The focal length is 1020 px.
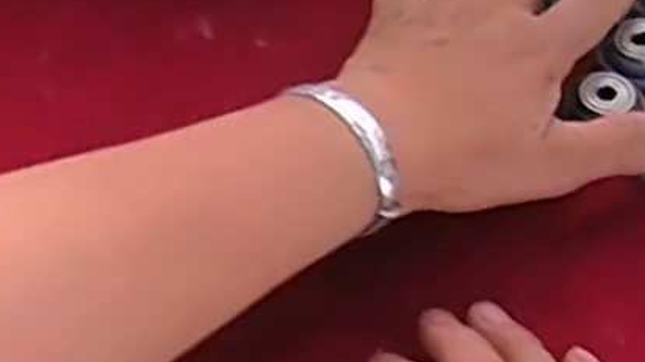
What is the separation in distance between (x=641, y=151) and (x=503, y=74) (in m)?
0.06

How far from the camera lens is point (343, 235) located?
0.32 metres

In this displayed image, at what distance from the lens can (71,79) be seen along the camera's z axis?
42.5cm

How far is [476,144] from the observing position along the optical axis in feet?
1.11

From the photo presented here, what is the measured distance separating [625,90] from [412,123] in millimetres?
103

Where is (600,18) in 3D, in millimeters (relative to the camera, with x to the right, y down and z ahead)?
(107, -63, 387)

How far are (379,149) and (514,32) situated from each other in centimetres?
8.7

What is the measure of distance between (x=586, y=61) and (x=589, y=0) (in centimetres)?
2.3

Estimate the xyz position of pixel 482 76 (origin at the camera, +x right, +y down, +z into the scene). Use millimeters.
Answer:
(56, -37, 356)

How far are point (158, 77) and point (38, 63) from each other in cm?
4.8

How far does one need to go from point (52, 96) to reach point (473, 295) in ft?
0.62

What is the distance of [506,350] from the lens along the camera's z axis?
1.050 feet

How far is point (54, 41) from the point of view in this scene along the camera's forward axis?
43.5cm

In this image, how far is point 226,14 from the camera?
43.9 cm

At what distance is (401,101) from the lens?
349 millimetres

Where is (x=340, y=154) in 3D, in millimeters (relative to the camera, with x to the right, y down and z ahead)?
(6, -8, 311)

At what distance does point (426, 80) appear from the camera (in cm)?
35.5

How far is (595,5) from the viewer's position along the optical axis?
0.39 m
